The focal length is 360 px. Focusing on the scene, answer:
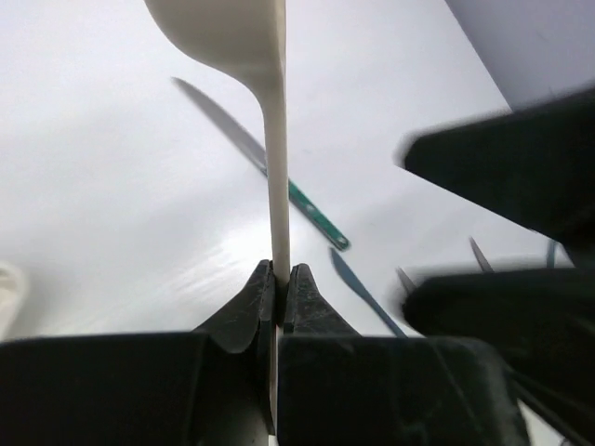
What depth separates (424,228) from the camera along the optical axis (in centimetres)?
44.0

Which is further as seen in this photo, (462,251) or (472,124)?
(462,251)

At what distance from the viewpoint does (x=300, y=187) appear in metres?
0.37

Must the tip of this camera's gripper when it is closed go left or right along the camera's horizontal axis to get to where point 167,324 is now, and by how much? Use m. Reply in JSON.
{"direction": "left", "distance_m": 0.095}

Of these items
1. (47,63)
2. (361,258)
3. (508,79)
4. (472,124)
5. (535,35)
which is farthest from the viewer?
(508,79)

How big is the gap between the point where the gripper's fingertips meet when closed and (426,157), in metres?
0.07

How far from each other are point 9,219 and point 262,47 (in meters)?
0.25

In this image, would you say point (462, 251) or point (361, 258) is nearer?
point (361, 258)

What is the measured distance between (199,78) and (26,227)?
201 millimetres

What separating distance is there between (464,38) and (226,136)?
0.52m

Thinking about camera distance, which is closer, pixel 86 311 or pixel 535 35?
pixel 86 311

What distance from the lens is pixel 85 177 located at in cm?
27.9

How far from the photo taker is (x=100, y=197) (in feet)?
0.92

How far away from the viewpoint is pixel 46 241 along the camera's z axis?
255 mm

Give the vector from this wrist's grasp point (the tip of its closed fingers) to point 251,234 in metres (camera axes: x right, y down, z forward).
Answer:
(-0.038, -0.010, 0.182)

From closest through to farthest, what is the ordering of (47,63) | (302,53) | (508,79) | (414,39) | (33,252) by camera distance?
1. (33,252)
2. (47,63)
3. (302,53)
4. (414,39)
5. (508,79)

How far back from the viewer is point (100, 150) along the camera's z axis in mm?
291

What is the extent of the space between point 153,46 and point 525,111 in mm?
332

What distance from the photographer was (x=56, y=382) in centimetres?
3.1

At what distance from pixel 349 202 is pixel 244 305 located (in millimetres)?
313

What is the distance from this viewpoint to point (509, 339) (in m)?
0.08

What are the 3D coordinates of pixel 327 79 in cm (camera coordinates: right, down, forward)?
(3.3, -18.0, 43.9)

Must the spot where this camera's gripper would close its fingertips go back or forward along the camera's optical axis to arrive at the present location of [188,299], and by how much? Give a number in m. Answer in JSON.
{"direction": "forward", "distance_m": 0.139}

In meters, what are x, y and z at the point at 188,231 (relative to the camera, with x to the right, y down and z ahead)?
(-0.094, 0.003, 0.305)

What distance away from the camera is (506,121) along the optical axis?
5.09 inches

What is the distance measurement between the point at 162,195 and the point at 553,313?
0.29 meters

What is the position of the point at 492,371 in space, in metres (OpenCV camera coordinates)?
(0.017, 0.012, 0.031)
